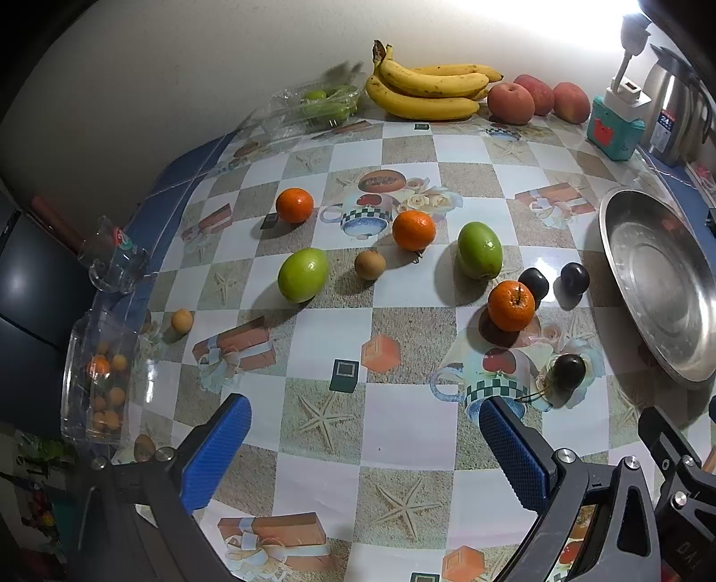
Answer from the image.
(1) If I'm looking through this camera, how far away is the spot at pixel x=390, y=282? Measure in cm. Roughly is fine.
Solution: 23 centimetres.
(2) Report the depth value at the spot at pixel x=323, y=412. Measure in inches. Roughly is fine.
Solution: 8 inches.
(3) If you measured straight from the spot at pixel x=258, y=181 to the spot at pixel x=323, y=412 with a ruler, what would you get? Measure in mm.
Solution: 310 millimetres.
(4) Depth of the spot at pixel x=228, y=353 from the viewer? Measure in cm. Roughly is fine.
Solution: 23 centimetres.
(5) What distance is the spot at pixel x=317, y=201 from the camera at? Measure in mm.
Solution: 286 millimetres.
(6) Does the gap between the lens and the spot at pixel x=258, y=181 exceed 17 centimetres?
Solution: Yes.
